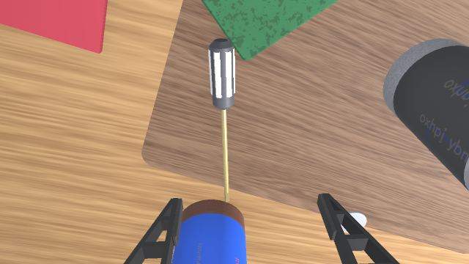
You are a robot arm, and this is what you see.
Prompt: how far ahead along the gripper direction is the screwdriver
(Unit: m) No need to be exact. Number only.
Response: 0.07

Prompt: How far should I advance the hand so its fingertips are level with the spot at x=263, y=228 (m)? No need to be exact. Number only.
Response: 0.08

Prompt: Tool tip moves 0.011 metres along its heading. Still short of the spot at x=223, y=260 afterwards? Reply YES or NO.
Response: YES

